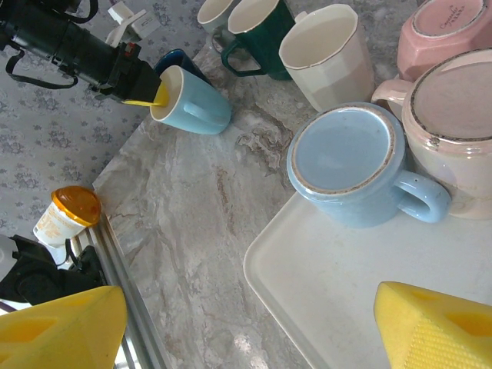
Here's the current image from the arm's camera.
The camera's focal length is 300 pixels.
Could you tell me whether the light-blue mug seen at [347, 157] would fit into a gap 8 in wide? Yes or no? Yes
How long is the light-blue mug seen at [347, 157], as best you can tell? Give it in inches. 4.7 in.
Which is closer: the handle seen at [426, 201], the cream mug seen at [447, 113]? That's the cream mug.
